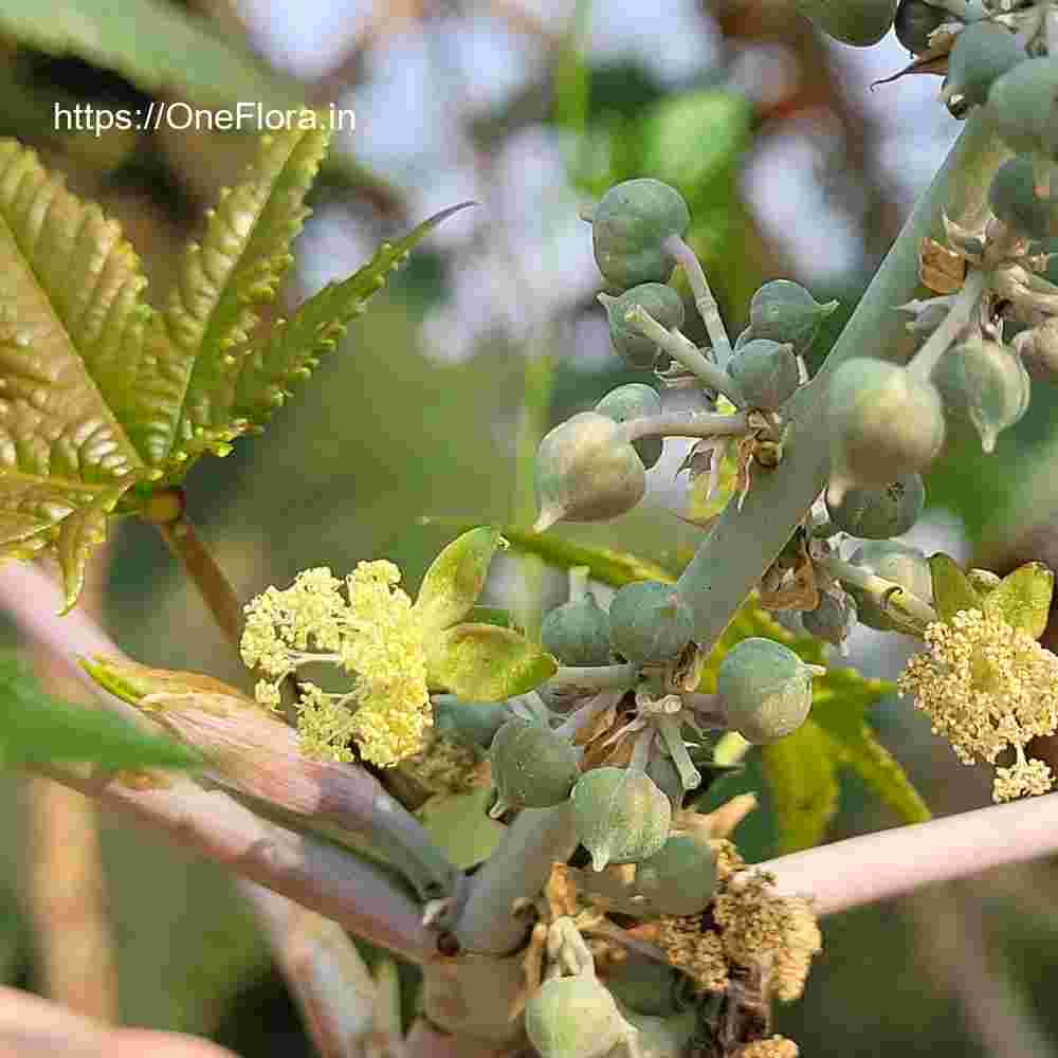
- Jaw opening for the yellow flower cluster at (354,650) in millimetres? Digits only.
= 22
- For a two-finger grasp, how wide is the green fruit capsule at (880,423) in millimetres? Digits only.
= 14
- Please work out how wide the small green berry at (587,472) is. (in millimetres) Digits only.
= 13
- What depth does the camera see the green fruit capsule at (880,423) at in millimetres? Digits only.
= 254
- What's the greyish green stalk at (753,521)'s width in millimetres? Digits only.
= 8
